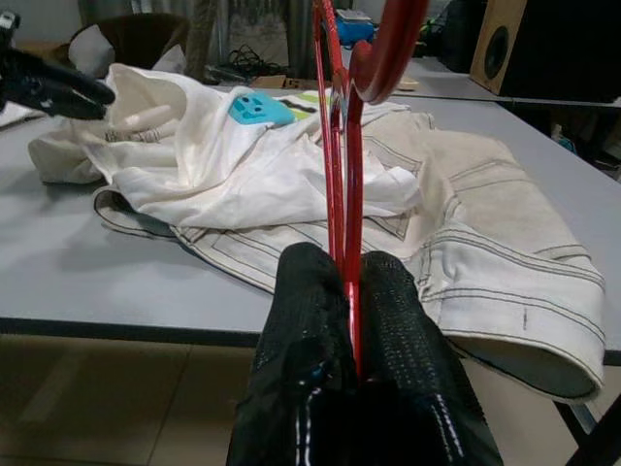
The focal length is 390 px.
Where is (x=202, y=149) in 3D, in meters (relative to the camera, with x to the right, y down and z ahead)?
(-0.096, -0.076, 0.361)

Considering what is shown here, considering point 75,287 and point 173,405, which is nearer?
point 75,287

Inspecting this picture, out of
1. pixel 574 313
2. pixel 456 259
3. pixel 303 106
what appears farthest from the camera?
pixel 303 106

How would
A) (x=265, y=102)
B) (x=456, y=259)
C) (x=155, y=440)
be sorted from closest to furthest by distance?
(x=456, y=259) → (x=265, y=102) → (x=155, y=440)

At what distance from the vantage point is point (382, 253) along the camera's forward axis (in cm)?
8.9

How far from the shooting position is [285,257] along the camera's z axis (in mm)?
86

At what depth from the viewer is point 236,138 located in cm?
39.5

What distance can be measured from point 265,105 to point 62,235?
9.69 inches

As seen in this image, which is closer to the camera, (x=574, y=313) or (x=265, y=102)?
(x=574, y=313)

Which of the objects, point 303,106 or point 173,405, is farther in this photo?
point 173,405

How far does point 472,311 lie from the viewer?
232 mm

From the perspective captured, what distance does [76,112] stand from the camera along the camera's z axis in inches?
12.79

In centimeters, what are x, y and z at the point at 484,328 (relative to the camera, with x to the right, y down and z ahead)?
(10.0, 5.5, 22.1)

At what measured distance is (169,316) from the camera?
271 mm

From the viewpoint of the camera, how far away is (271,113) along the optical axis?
1.435 ft

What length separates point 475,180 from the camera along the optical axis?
39.4 centimetres

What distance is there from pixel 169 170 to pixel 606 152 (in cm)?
104.0

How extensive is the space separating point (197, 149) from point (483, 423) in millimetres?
344

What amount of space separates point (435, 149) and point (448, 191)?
124 millimetres

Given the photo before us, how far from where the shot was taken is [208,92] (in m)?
0.42

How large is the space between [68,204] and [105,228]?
70mm

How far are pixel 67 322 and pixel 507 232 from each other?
0.34 m

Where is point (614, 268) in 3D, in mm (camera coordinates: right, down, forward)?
(266, 32, 338)
